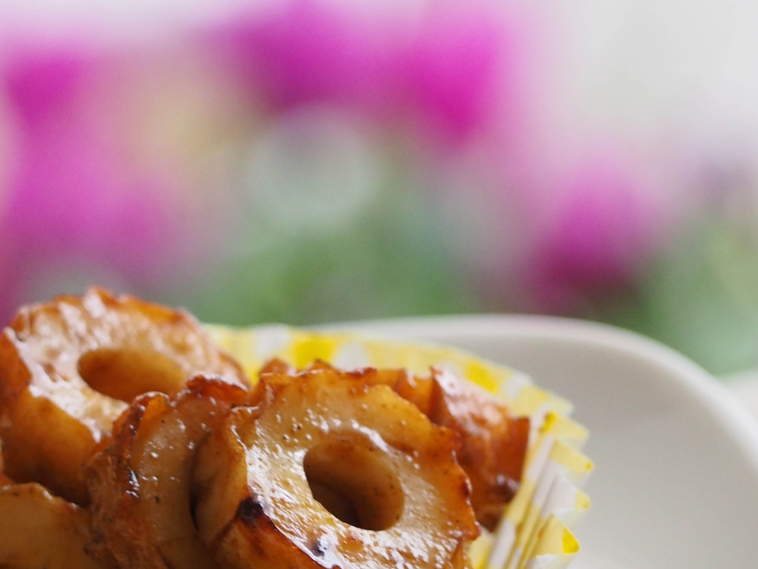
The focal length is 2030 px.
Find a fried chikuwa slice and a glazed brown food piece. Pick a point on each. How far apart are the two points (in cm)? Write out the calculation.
Fried chikuwa slice: pixel (348, 474), depth ≈ 18.5 cm
Glazed brown food piece: pixel (166, 526), depth ≈ 17.2 cm
Gap across the image ≈ 1.7 cm
Depth gap = 18.5 - 17.2 = 1.3 cm
Straight-line distance = √(gap across the image² + depth gap²) = √(1.7² + 1.3²) = 2.1 cm
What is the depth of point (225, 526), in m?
0.17
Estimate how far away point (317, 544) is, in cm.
16.9
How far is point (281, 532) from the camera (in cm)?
16.6
